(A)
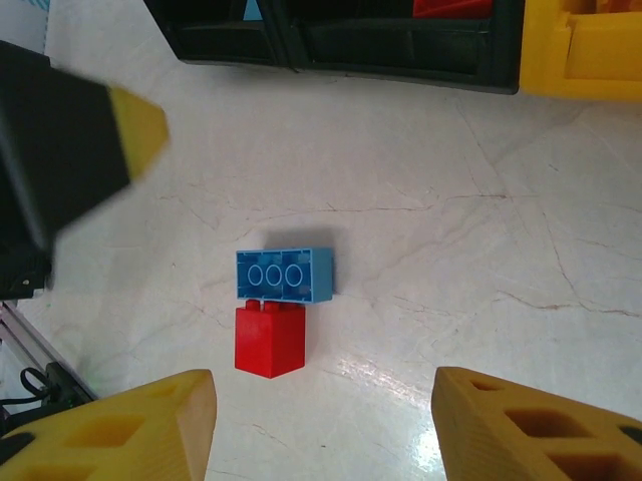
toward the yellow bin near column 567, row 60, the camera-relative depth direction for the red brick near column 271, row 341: closer
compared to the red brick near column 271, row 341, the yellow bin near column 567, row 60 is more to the right in this shot.
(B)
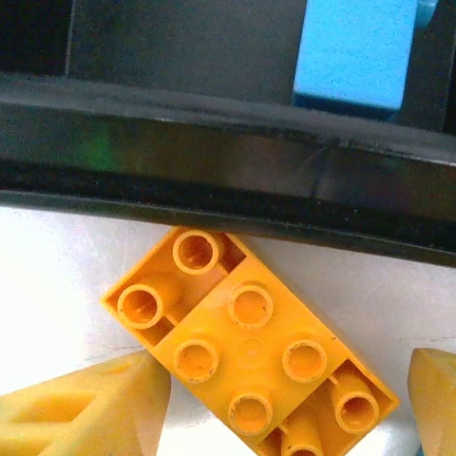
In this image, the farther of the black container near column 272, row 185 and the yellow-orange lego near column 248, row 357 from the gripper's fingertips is the black container.
